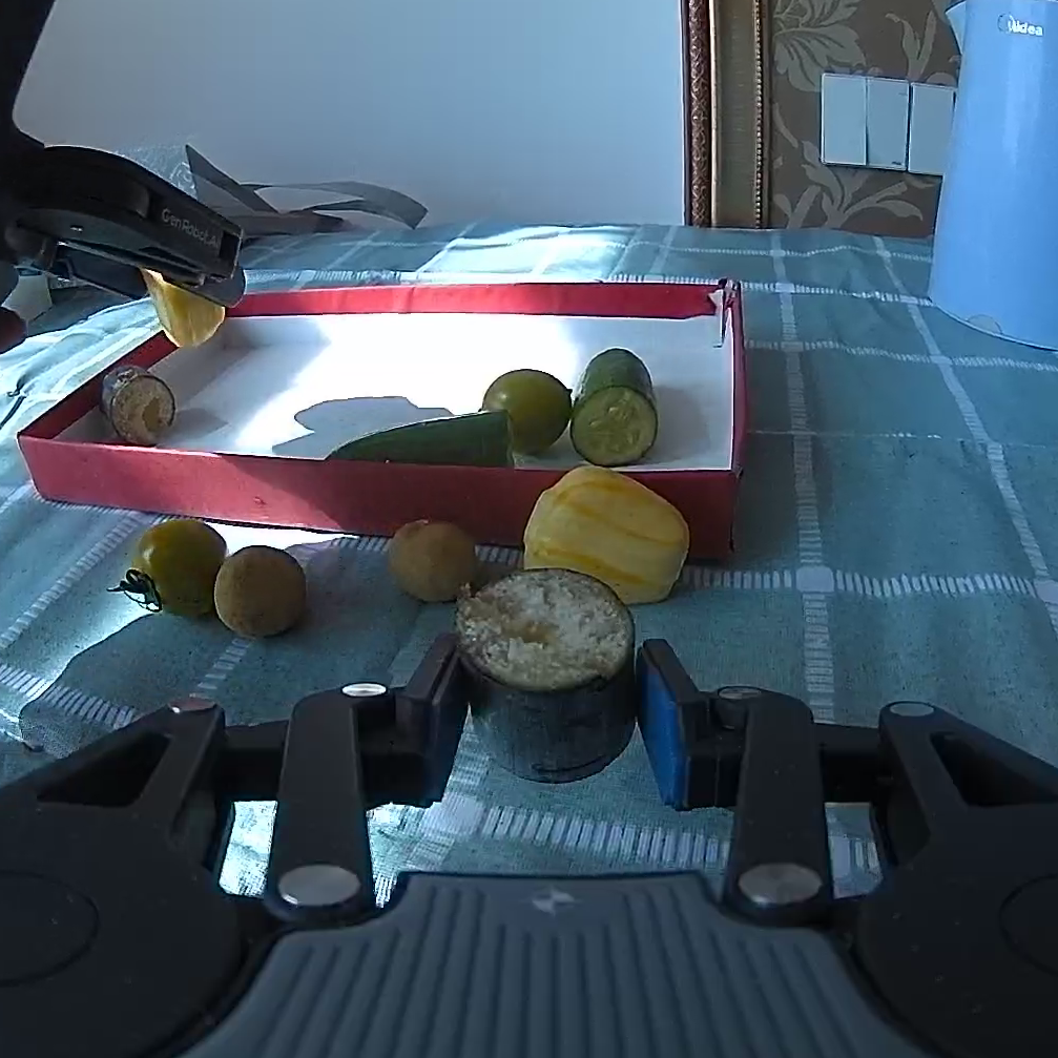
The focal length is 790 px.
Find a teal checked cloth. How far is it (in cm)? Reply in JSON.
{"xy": [1032, 556], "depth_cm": 25.0}
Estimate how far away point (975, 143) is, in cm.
42.1
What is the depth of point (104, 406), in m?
0.35
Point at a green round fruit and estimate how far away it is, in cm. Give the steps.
Position in the image: (527, 409)
Opposite edges: (508, 372), (555, 442)
Size in pixels = sqrt((555 - 508)**2 + (442 - 372)**2) = 84 px
True size ~ 3.5 cm
Distance from the camera = focal length * true size / size in pixels = 790 * 3.5 / 84 = 32.9 cm
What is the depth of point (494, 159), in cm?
81.8
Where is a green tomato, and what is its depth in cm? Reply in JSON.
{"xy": [181, 566], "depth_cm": 23.8}
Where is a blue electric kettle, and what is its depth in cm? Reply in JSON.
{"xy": [1053, 167], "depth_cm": 38.2}
